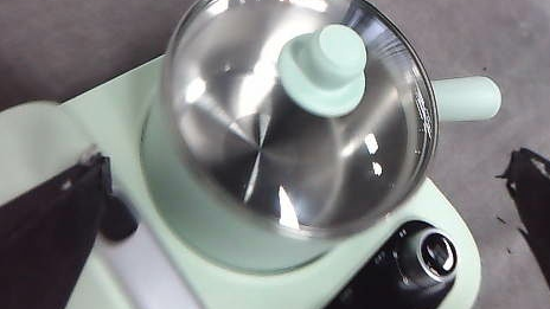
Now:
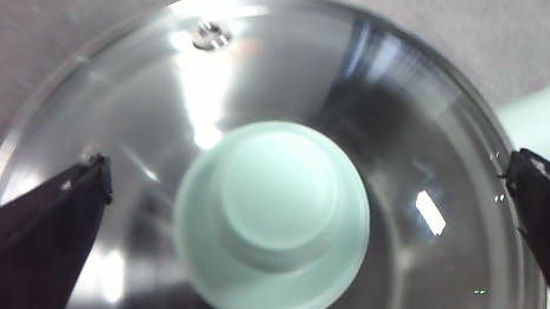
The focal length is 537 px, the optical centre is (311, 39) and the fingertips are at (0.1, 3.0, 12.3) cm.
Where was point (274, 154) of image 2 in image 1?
[340, 33]
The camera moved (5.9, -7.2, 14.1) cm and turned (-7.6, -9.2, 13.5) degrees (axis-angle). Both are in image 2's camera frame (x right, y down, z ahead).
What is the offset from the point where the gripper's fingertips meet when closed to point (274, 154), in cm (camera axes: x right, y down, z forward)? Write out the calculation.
Same point in image 1: (340, 33)
Lens distortion: small
Without the rotation = (340, 33) rotated by (7.6, 9.2, -13.5) degrees = (417, -56)
Disparity in y = -56 - 154 = -210 px
Pixels from centre = -56 - 39 = -95 px
Depth = (focal length * move down - pixels from centre * move ahead) / disparity = (537 * (-7.2) - (-95) * 14.1) / (-210) = (-3866.4 - (-1339.5)) / (-210) = -2526.9 / (-210) = 12.0 cm
Right of the camera = (x - centre x) * depth / focal length = (274 - 311) * 12.0 / 537 = -0.8 cm
Down from the camera = (y - centre y) * depth / focal length = (154 - 39) * 12.0 / 537 = 2.6 cm
Offset = (right, down, depth) - fingertips = (-0.8, 2.6, 12.0) - (0.1, 3.0, 12.3) = (-0.9, -0.4, -0.3) cm
If I closed now, would that point be between the fingertips? yes
